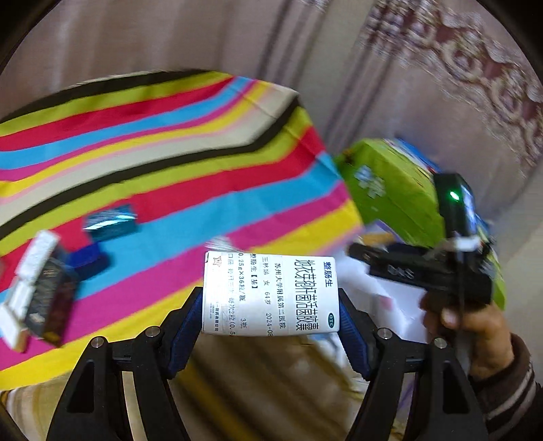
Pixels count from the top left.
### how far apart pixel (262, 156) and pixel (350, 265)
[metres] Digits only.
0.302

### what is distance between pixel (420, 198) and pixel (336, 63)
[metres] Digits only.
0.697

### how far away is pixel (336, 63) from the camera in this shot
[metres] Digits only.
0.658

